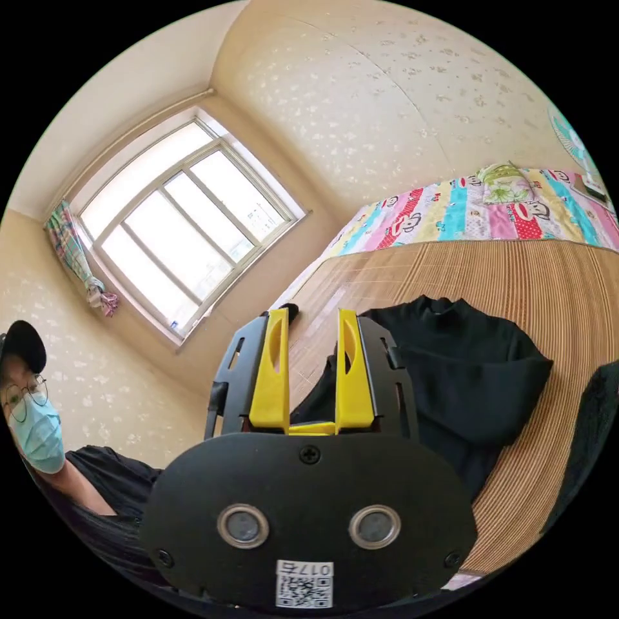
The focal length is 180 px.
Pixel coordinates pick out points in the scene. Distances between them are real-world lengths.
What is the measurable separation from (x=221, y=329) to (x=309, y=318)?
114.1 centimetres

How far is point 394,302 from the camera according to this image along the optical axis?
591 mm

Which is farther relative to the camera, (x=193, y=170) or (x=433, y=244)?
(x=193, y=170)

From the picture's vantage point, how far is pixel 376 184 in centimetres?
134.3

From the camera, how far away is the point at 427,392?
33.3 cm

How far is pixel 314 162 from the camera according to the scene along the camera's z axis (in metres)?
1.528

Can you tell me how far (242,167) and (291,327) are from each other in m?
1.951

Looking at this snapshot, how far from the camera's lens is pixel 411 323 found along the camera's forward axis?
0.463 meters

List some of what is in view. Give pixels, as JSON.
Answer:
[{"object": "patterned colourful sheet", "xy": [464, 213]}, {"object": "window", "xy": [174, 232]}]

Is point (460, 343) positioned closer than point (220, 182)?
Yes

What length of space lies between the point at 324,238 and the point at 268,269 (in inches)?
30.05

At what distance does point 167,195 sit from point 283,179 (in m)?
1.270

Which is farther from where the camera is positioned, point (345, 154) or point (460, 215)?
point (345, 154)

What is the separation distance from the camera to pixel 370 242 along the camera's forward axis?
103.8 centimetres

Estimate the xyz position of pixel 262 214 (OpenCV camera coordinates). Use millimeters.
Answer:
(-536, -1145, 1835)

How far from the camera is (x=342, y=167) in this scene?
55.63 inches

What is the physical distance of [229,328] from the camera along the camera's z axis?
1.676m

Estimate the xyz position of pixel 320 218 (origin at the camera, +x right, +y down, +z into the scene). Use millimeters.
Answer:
(119, -1130, 1953)
